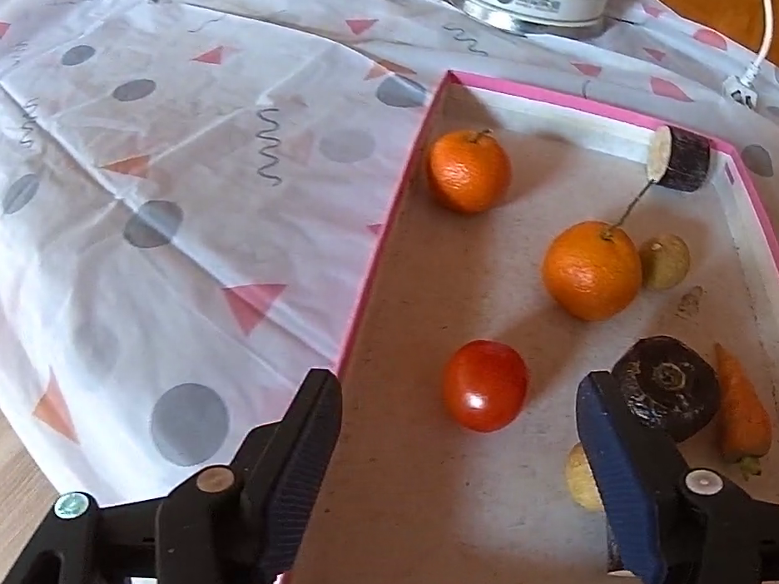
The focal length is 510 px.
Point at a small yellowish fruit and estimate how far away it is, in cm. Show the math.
Location: (666, 261)
Opposite edges: (663, 238), (669, 288)
Size in pixels = sqrt((669 - 663)^2 + (288 - 238)^2) = 50 px
Physical size: about 2.2 cm
Distance from the camera = focal length * physical size / size in pixels = 510 * 2.2 / 50 = 22.4 cm
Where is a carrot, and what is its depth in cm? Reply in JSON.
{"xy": [742, 413], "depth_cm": 16.8}
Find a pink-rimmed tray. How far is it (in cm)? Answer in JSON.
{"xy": [379, 265], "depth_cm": 18.2}
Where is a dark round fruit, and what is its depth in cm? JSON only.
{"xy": [667, 388], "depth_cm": 16.5}
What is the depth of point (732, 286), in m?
0.24
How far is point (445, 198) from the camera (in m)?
0.23
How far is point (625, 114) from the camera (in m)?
0.28
